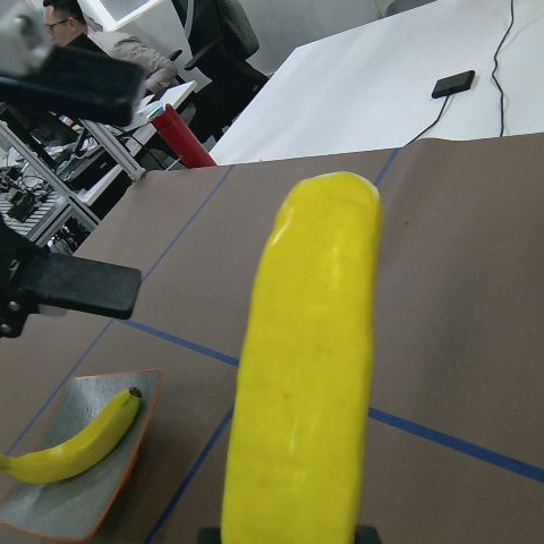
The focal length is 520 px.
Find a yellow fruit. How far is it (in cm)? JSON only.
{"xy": [294, 473], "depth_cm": 11.9}
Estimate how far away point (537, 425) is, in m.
0.413
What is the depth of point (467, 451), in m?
0.432
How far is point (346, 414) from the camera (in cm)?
12.3
